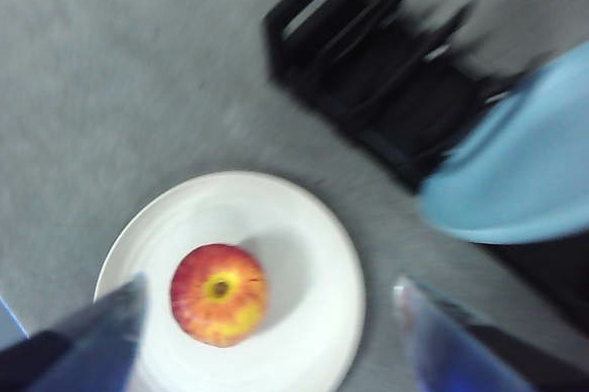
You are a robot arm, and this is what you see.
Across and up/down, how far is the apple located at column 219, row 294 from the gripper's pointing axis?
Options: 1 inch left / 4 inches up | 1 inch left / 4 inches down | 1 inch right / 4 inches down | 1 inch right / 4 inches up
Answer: 1 inch left / 4 inches down
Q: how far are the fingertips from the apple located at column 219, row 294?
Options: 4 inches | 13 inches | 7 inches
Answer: 7 inches
